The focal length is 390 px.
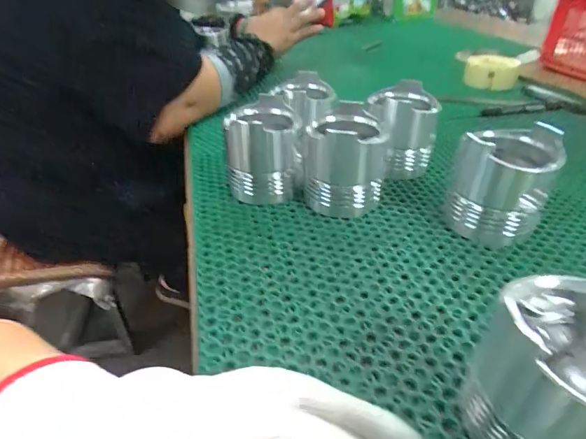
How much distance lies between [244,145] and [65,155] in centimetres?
45.2

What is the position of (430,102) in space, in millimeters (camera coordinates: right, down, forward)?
(164, -140, 464)

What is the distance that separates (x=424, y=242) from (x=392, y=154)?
0.450 feet

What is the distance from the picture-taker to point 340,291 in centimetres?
32.6

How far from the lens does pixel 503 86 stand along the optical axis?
74.5 cm

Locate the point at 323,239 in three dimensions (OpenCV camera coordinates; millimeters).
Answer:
(30, 20, 382)

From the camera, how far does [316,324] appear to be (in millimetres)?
300

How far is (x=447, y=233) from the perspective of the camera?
0.38 metres

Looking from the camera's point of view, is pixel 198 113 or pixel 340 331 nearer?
pixel 340 331

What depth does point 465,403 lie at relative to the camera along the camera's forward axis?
0.802 ft

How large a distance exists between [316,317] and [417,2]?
1.53m

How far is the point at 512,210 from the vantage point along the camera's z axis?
1.150 feet

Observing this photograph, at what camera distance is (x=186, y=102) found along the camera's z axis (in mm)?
588

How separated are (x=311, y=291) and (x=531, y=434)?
0.571 feet

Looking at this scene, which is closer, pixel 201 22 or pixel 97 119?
pixel 97 119

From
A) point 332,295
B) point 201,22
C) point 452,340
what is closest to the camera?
point 452,340

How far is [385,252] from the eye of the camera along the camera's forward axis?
0.37 m

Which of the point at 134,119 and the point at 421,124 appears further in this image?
the point at 134,119

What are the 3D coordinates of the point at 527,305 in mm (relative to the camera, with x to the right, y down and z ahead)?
(129, 47, 215)

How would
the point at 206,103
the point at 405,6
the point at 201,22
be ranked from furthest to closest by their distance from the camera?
1. the point at 405,6
2. the point at 201,22
3. the point at 206,103

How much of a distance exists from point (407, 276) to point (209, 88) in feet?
1.31

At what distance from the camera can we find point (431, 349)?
0.912ft

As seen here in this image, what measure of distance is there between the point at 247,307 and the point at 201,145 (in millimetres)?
321
